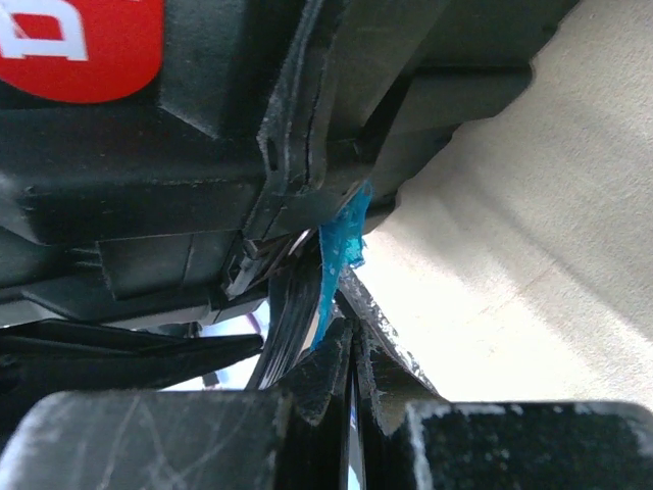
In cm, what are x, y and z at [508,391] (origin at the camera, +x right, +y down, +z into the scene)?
(8.2, 6.6, 19.2)

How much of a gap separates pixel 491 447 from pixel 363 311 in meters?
0.275

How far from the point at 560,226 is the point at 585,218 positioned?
0.010 metres

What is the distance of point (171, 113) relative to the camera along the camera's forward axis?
84mm

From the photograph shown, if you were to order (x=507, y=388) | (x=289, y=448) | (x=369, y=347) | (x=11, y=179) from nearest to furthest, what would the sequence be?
(x=289, y=448) → (x=11, y=179) → (x=369, y=347) → (x=507, y=388)

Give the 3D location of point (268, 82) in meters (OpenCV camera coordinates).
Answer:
(-0.010, -0.028, 0.077)

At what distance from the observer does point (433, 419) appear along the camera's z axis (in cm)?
3.1

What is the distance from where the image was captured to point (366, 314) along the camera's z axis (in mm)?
299

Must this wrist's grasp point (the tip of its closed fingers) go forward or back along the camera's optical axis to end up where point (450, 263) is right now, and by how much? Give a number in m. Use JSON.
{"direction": "forward", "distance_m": 0.063}

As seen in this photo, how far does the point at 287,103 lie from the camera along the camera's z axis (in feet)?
0.251

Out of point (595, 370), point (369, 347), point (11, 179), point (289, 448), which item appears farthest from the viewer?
point (595, 370)

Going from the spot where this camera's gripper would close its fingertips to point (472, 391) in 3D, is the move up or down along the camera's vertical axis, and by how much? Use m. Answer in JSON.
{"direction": "down", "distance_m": 0.044}

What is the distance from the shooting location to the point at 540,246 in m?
0.163

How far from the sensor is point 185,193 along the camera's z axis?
86 millimetres

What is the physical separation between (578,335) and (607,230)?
0.137 ft

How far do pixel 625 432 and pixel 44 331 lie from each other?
0.178 meters

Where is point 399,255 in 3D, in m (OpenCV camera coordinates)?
(0.041, 0.006, 0.248)

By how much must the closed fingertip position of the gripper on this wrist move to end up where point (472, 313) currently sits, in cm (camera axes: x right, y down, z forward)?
(6.0, 0.4, 5.5)

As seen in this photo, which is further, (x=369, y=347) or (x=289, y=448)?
(x=369, y=347)

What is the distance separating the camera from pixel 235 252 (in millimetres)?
145

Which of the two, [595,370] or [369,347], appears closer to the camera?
[369,347]

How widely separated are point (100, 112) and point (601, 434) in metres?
0.086

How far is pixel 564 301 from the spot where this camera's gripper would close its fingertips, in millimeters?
80

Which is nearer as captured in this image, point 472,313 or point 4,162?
point 4,162

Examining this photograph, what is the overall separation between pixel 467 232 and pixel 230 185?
136 millimetres

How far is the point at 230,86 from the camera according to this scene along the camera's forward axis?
7.5 centimetres

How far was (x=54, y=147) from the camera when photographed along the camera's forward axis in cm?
7.6
